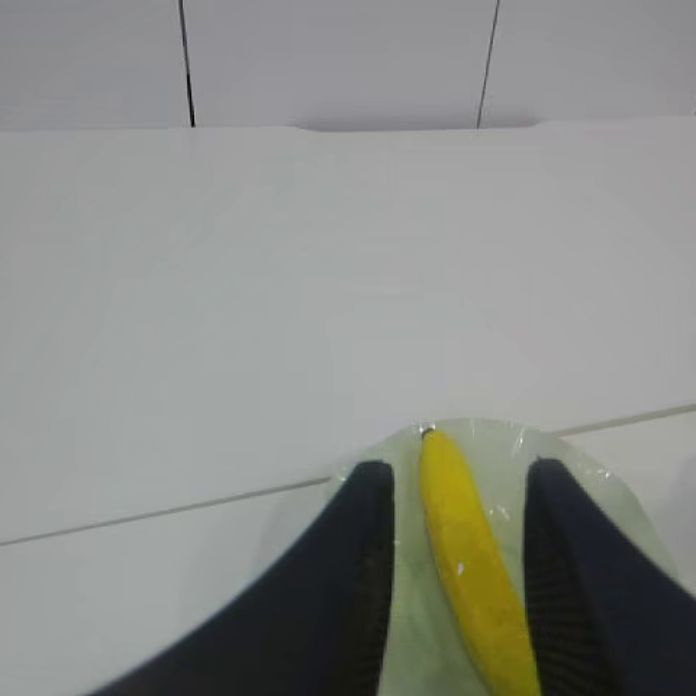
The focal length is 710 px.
The remaining forward travel before the fingers are even with the banana at <486, 605> is 22.7 cm.
The remaining forward travel before the fingers are even with the plate at <428, 660> is 22.3 cm.
In this camera frame, the fingers aim at the banana at <486, 605> once they move down.
For the fingers to line up with the plate at <428, 660>, the hand should shift 1.6 cm left.
In the eye-in-hand camera, the up/down gap between the gripper's aim and the plate at <428, 660> is 26.4 cm down.
